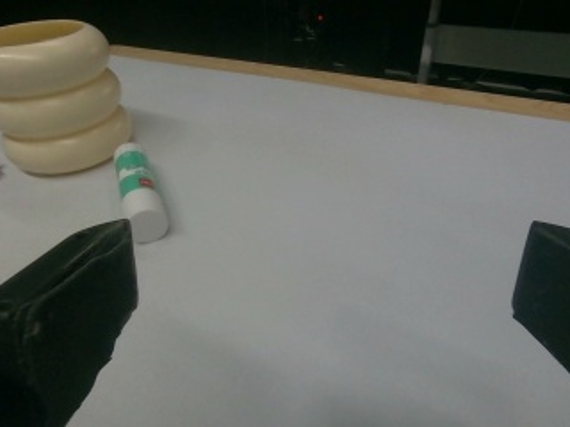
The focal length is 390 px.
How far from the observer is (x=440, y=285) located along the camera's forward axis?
208 millimetres

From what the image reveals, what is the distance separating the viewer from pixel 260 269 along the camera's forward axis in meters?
0.223

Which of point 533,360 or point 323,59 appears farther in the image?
point 323,59

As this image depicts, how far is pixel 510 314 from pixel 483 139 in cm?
18.5

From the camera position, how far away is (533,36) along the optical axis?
1400 millimetres

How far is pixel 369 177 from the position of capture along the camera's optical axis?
292 millimetres

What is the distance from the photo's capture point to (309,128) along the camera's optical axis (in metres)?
0.357

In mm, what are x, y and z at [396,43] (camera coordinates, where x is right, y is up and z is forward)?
(490, 749, 1695)

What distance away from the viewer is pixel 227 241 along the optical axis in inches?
9.57

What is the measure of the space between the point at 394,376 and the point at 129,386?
4.65 inches

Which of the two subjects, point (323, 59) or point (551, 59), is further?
point (323, 59)

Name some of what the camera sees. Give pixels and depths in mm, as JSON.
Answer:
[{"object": "cream holder", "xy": [40, 93], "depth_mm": 269}]

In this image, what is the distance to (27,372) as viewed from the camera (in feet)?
0.183

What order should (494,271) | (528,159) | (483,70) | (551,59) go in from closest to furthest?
(494,271) < (528,159) < (551,59) < (483,70)

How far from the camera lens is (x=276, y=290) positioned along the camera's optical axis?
8.31 inches

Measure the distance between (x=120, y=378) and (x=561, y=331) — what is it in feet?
0.562

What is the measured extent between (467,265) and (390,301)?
53mm

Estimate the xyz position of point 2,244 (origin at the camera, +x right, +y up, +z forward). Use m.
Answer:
(-0.184, -0.020, 0.250)
